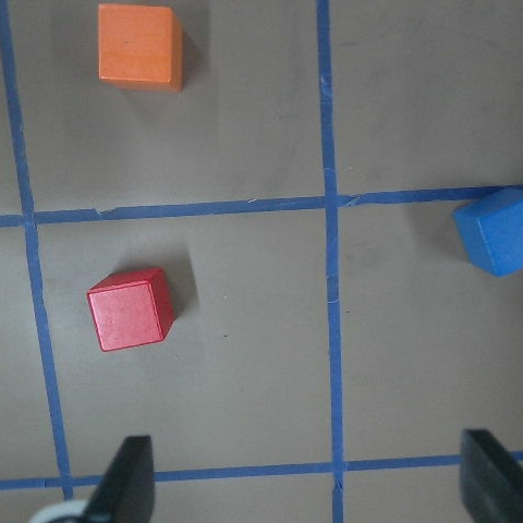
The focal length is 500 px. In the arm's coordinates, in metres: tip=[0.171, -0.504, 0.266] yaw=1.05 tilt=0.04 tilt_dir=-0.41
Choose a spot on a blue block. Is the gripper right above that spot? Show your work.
Blue block: pixel (507, 233)
Spot straight below the gripper: (279, 288)
Error right in the image ≈ 0.165 m
Error up in the image ≈ 0.048 m
Image right, in the arm's axes = (cos(yaw), sin(yaw)) = (cos(1.05), sin(1.05)) = (0.498, 0.867)
Image up, in the arm's axes = (-sin(yaw), cos(yaw)) = (-0.867, 0.498)
Move = error right × image right + error up × image up = 0.165 × (0.498, 0.867) + 0.048 × (-0.867, 0.498) = (0.041, 0.167) m
Target = tip + move = (0.171, -0.504) + (0.041, 0.167) = (0.212, -0.337) m
Length of the move = √(0.041² + 0.167²) = 0.172 m
Lined up (within 0.02 m)? 0.172 ≥ 0.02, so no
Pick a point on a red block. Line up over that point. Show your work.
Red block: pixel (129, 302)
Spot straight below the gripper: (279, 288)
Error right in the image ≈ -0.113 m
Error up in the image ≈ 0.000 m
Image right, in the arm's axes = (cos(yaw), sin(yaw)) = (cos(1.05), sin(1.05)) = (0.498, 0.867)
Image up, in the arm's axes = (-sin(yaw), cos(yaw)) = (-0.867, 0.498)
Move = error right × image right + error up × image up = -0.113 × (0.498, 0.867) + 0.000 × (-0.867, 0.498) = (-0.056, -0.098) m
Target = tip + move = (0.171, -0.504) + (-0.056, -0.098) = (0.115, -0.602) m
Length of the move = √((-0.056)² + (-0.098)²) = 0.113 m
Lined up before moving (within 0.02 m)? 0.113 ≥ 0.02, so no
